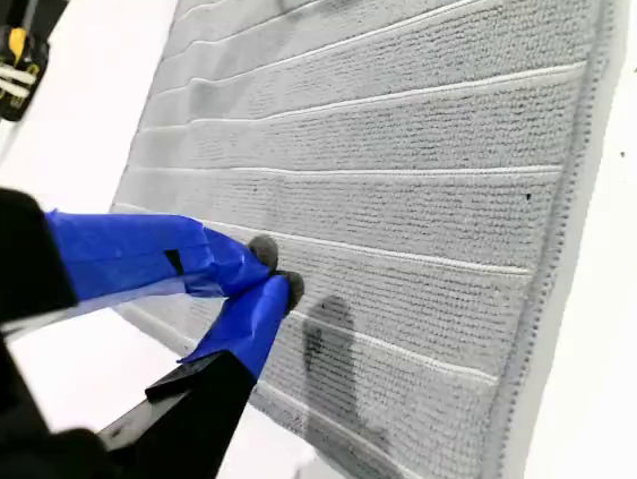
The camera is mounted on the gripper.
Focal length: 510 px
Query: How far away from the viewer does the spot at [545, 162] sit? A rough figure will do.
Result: The spot at [545, 162] sits 113 mm from the camera.
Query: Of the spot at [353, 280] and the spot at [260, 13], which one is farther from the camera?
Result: Between the spot at [260, 13] and the spot at [353, 280], the one lying at greater depth is the spot at [260, 13].
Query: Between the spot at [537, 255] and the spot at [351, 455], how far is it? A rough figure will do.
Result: A string stretched from the spot at [351, 455] to the spot at [537, 255] would measure 67 mm.
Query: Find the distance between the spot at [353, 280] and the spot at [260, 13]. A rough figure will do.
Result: The spot at [353, 280] and the spot at [260, 13] sit about 150 mm from each other.
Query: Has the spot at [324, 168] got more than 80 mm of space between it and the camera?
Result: Yes.
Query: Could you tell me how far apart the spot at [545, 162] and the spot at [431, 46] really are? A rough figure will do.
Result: distance from the spot at [545, 162] to the spot at [431, 46] is roughly 56 mm
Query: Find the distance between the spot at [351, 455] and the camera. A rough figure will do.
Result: From the lens, the spot at [351, 455] is about 130 mm away.
